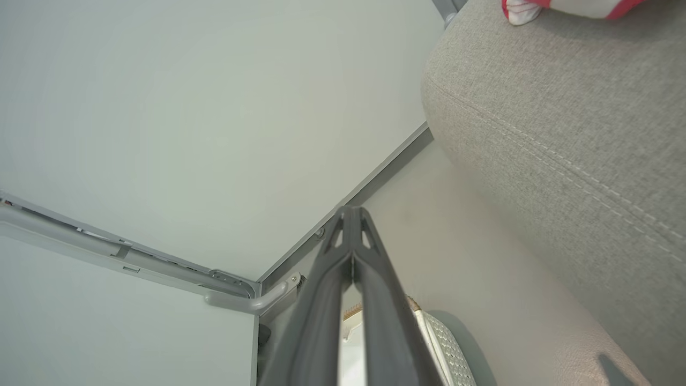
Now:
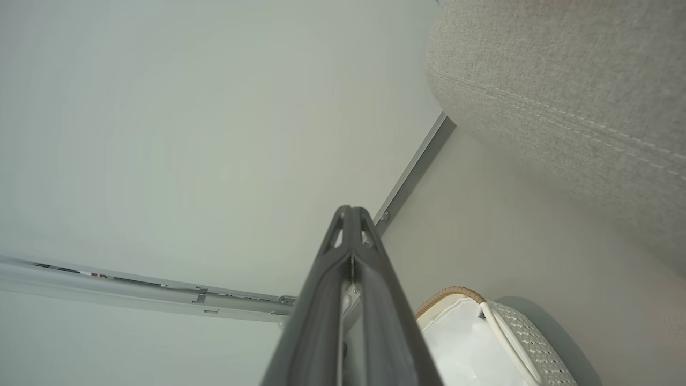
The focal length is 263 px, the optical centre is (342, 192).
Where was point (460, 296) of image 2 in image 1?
hidden
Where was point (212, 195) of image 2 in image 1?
[164, 144]
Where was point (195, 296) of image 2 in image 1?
[115, 249]
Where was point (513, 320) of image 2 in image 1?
[440, 332]
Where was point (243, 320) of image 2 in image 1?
[165, 286]
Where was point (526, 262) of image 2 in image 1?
[459, 282]
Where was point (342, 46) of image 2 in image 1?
[344, 32]
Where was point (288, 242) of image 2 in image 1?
[235, 215]
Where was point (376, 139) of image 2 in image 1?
[352, 135]
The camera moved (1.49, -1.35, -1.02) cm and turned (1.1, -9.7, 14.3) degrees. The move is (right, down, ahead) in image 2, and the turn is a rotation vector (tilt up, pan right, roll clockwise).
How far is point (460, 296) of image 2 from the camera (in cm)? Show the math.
Same point in image 1: hidden, so can't triangulate
Depth by eye ≈ 40.7 cm
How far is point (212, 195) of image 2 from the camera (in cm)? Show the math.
Same point in image 1: (164, 144)
Lens distortion: small
Corrected for the turn = (164, 144) rotated by (-1.1, 9.7, -14.3) degrees = (218, 189)
Shift in x = 218 - 212 = 6 px, too small to triangulate
Depth by eye ≈ 66.6 cm
